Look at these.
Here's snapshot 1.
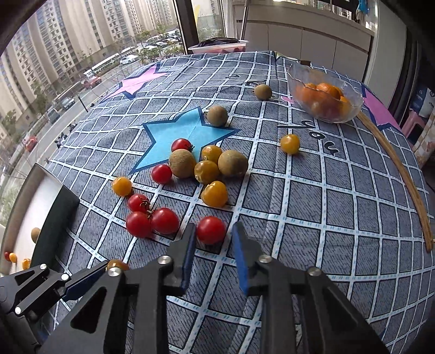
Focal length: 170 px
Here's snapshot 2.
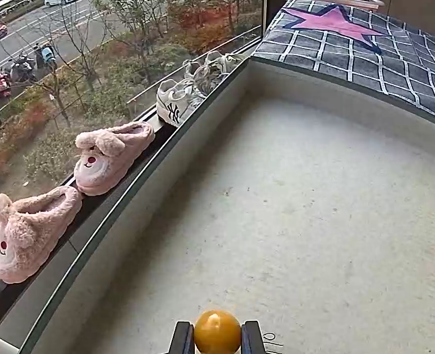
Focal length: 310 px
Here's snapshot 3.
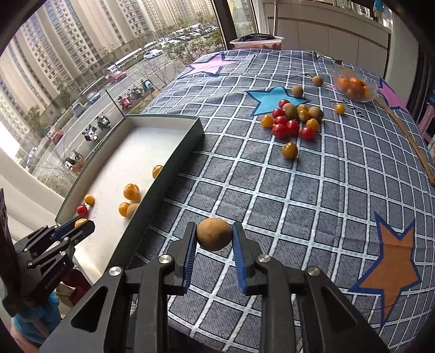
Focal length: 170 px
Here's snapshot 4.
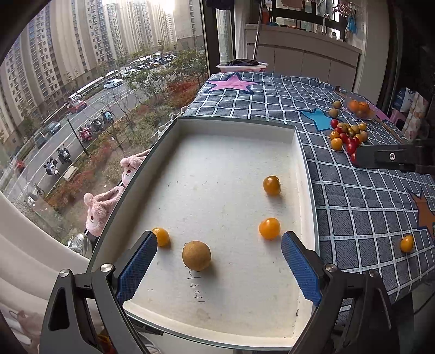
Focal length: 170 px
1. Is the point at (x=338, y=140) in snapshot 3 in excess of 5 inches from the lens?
yes
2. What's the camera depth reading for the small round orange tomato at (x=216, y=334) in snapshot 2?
Close to 4.1 inches.
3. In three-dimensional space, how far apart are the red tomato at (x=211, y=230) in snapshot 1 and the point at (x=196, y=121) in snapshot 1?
roughly 5.9 inches
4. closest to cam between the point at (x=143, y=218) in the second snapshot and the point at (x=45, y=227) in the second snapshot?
Closer: the point at (x=143, y=218) in the second snapshot
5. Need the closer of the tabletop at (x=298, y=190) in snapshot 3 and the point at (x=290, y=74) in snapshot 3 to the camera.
Should be the tabletop at (x=298, y=190) in snapshot 3.
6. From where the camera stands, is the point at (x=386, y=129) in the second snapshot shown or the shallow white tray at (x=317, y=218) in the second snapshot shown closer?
I'd say the shallow white tray at (x=317, y=218) in the second snapshot shown.
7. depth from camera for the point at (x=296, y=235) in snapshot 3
I'd estimate 6.2 inches.
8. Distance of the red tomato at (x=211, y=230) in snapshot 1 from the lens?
It's 4.5 inches away.
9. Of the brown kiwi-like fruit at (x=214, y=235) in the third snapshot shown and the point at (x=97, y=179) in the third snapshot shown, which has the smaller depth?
Looks like the brown kiwi-like fruit at (x=214, y=235) in the third snapshot shown.
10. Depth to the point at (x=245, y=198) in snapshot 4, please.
Roughly 7.8 inches.
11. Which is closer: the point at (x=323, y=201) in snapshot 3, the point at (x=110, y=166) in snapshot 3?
the point at (x=323, y=201) in snapshot 3
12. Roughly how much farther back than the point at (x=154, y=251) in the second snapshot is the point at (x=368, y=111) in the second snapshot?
Around 3.2 inches deeper.
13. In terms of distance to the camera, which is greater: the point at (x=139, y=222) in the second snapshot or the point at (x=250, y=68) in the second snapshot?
The point at (x=250, y=68) in the second snapshot, by depth.
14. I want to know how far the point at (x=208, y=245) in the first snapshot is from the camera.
4.9 inches or so.
